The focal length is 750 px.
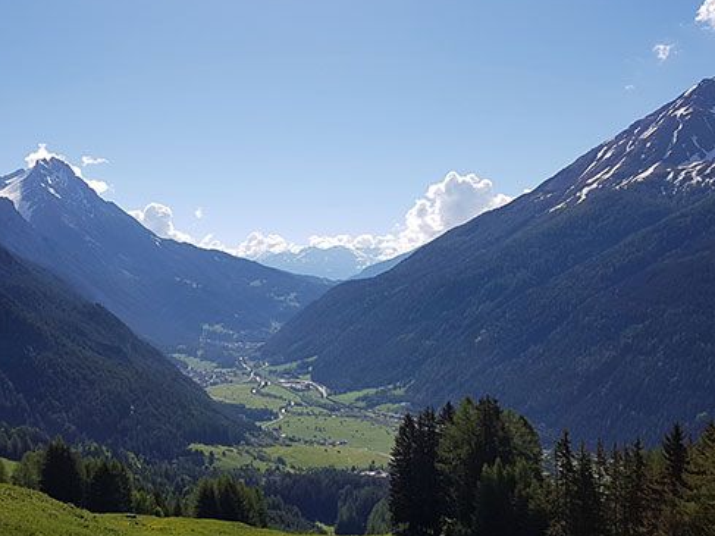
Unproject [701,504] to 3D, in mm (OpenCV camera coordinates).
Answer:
(22528, 15622, 49923)

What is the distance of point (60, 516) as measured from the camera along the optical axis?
61314mm

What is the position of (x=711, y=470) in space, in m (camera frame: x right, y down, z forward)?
(24.39, 14.10, 52.73)

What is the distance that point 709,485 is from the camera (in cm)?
5081

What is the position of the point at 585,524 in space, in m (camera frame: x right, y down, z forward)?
(18.18, 20.67, 60.20)

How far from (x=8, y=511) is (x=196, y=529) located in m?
23.5

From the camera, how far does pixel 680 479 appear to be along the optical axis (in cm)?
6287

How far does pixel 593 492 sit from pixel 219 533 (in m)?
37.5

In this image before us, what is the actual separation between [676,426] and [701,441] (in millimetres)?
6684

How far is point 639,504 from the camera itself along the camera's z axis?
59732 mm

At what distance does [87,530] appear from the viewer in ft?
184

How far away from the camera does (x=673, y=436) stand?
68.5 m

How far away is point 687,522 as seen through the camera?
4868 centimetres

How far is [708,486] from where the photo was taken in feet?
166

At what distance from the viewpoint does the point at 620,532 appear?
2339 inches

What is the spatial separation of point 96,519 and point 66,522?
10438 millimetres
